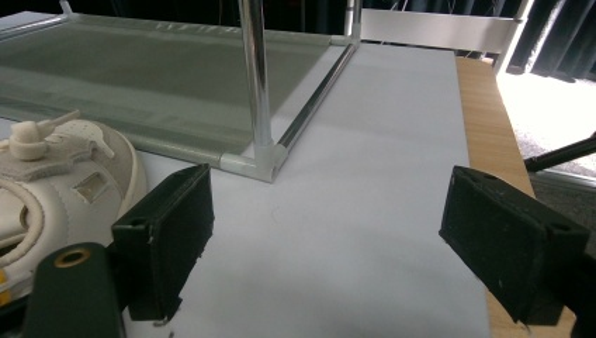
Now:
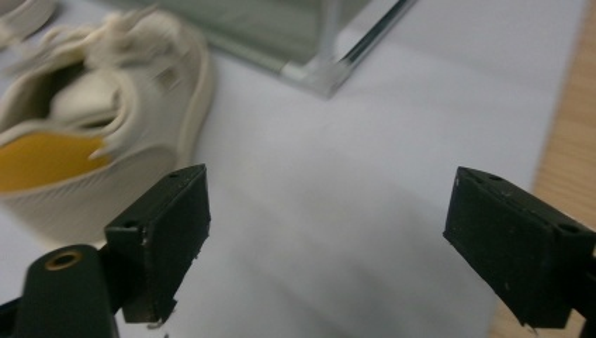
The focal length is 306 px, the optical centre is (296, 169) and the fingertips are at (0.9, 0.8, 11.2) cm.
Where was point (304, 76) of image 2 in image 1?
[244, 164]
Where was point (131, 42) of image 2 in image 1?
[46, 151]
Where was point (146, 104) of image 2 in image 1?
[65, 218]
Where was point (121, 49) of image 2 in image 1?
[33, 159]
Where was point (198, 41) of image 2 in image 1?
[129, 143]
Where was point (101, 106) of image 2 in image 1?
[6, 228]
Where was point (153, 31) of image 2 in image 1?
[73, 138]
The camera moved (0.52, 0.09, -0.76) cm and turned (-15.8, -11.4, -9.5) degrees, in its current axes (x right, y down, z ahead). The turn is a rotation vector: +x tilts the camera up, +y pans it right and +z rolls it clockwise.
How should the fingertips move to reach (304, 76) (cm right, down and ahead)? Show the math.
Same point in image 1: (244, 164)
Lens distortion: small
With the camera's turn undone = (244, 164) rotated by (15.8, 11.4, 9.5) degrees = (313, 74)
Parallax in x = 313 - 304 = 9 px, too small to triangulate
Depth by eye ≈ 18.9 cm
Right of the camera = (x - centre x) * depth / focal length = (304 - 296) * 18.9 / 306 = 0.5 cm
Down from the camera = (y - centre y) * depth / focal length = (76 - 169) * 18.9 / 306 = -5.7 cm
From the fingertips = (right, down, depth) - fingertips = (0.5, -5.7, 18.9) - (0.9, 0.8, 11.2) = (-0.4, -6.5, 7.7) cm
Between the fingers? no
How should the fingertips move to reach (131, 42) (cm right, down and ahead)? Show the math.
Same point in image 1: (46, 151)
Lens distortion: small
With the camera's turn undone = (46, 151) rotated by (15.8, 11.4, 9.5) degrees = (134, 36)
Parallax in y = 36 - 42 = -6 px, too small to triangulate
Depth by eye ≈ 12.9 cm
Right of the camera = (x - centre x) * depth / focal length = (131 - 296) * 12.9 / 306 = -7.0 cm
Down from the camera = (y - centre y) * depth / focal length = (42 - 169) * 12.9 / 306 = -5.4 cm
From the fingertips = (right, down, depth) - fingertips = (-7.0, -5.4, 12.9) - (0.9, 0.8, 11.2) = (-7.9, -6.2, 1.7) cm
Between the fingers? no
